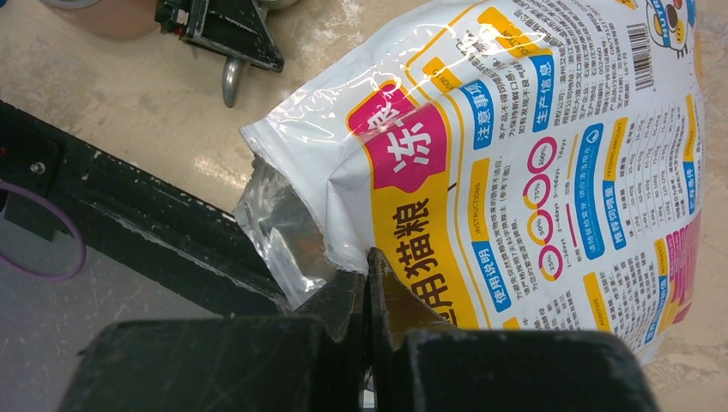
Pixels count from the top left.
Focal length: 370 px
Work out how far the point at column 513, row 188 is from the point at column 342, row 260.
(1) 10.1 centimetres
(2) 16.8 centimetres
1
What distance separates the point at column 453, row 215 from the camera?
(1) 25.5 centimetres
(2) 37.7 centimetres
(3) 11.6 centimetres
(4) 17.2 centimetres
4
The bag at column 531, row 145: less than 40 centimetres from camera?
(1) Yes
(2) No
1
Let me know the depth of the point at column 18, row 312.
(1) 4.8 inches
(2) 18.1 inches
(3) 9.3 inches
2
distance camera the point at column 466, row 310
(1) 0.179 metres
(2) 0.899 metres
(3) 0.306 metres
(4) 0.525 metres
1
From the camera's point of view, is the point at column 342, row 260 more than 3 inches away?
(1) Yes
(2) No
1
